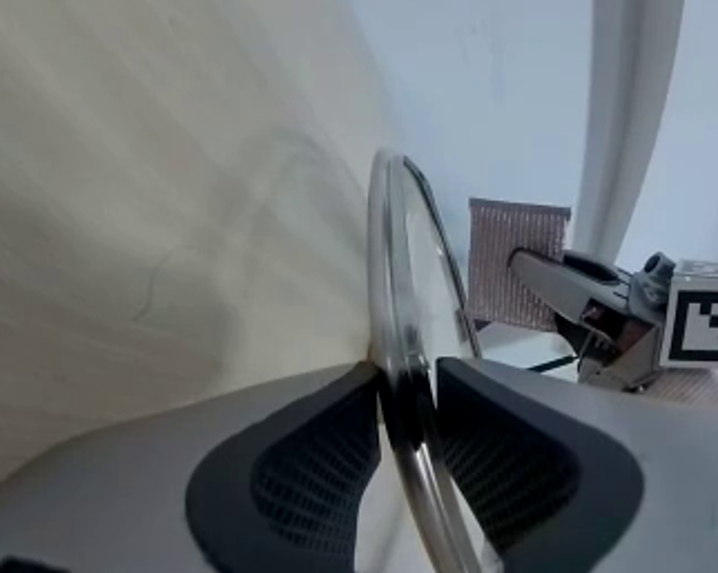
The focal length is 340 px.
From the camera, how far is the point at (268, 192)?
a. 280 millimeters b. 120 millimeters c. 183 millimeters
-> c
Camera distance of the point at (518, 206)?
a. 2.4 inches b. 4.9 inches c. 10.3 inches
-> c
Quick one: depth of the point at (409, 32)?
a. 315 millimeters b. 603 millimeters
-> b
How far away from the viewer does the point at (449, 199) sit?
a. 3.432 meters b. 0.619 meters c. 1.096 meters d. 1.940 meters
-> c
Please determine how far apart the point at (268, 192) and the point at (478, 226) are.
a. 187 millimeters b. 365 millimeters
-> a
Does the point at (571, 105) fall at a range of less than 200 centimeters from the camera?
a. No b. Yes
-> b
